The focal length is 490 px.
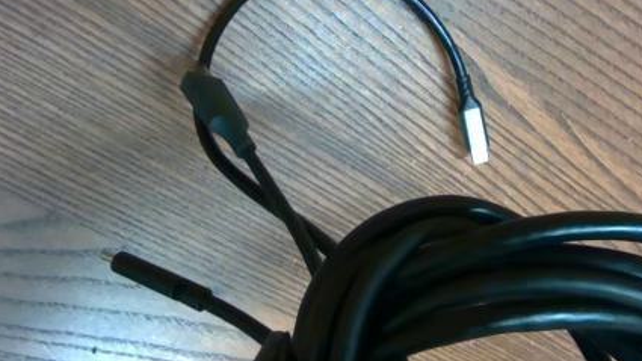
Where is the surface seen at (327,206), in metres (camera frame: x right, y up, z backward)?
(0.003, -0.013, -0.240)

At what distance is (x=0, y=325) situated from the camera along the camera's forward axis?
0.722 ft

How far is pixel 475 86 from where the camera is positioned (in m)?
0.24

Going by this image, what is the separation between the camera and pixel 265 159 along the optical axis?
0.23 meters

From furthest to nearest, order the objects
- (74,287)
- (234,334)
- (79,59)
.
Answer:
(234,334)
(74,287)
(79,59)

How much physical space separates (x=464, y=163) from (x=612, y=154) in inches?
3.67

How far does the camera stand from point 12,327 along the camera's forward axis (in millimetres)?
221

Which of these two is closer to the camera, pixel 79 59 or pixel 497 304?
pixel 497 304

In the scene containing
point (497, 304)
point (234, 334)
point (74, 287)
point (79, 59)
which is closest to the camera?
point (497, 304)

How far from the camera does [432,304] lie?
3.27 inches

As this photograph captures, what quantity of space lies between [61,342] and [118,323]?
0.03 meters

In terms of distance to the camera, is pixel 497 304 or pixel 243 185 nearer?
pixel 497 304

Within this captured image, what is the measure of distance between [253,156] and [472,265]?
0.13m

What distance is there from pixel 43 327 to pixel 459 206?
0.21 meters

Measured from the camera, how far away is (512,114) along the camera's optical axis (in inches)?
9.88

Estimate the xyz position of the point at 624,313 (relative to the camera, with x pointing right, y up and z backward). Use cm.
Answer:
(5.2, -2.3, -8.2)

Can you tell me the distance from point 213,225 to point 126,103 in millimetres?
66

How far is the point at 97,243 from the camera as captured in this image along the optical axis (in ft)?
0.72

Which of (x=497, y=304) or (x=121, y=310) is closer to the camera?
(x=497, y=304)

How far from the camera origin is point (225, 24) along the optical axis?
0.684 feet

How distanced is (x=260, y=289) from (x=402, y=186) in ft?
0.29

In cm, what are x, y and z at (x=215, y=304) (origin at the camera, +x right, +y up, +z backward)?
(-5.2, -6.1, -24.0)

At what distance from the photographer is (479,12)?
0.765 feet
